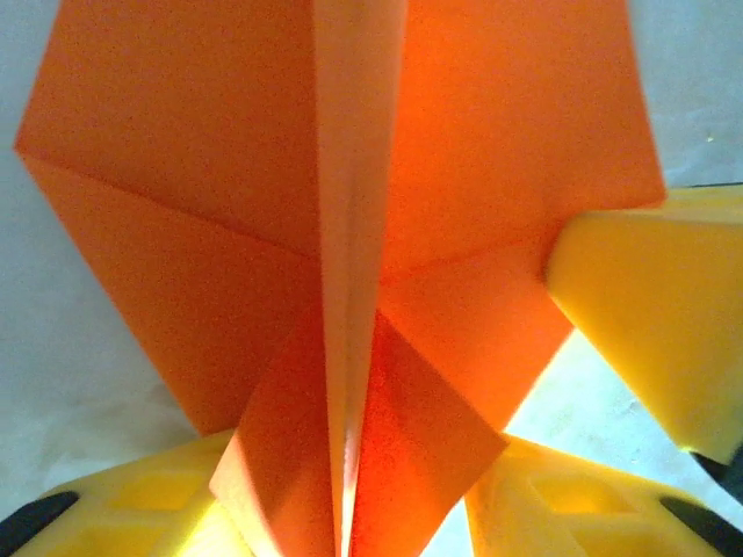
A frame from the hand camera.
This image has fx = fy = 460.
lateral and vertical end effector move to the paper plane at (350, 232): 0.1 inches to the left, 1.7 inches up
the paper plane at (350, 232) distance along gripper axis: 0.4 inches
